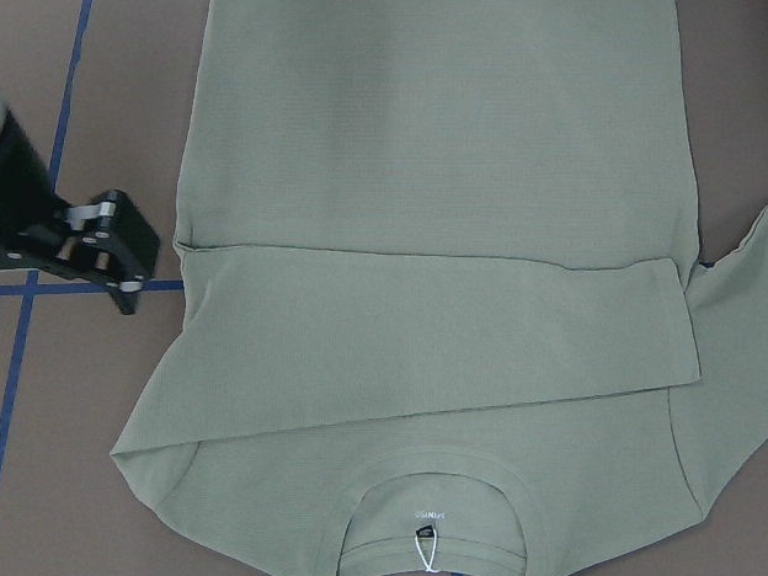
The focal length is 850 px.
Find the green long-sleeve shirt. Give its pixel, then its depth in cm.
(454, 325), 80.8 cm
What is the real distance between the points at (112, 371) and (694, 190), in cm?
58.8
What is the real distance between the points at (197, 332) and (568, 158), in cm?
39.9
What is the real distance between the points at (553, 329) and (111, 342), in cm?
41.3
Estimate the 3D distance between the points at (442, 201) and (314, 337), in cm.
18.2
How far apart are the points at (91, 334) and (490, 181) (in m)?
0.41
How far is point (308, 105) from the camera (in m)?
0.91
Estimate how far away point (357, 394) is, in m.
0.78
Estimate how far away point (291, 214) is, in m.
0.85
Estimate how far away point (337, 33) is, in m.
0.94
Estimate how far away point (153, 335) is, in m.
0.80
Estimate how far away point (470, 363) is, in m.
0.79
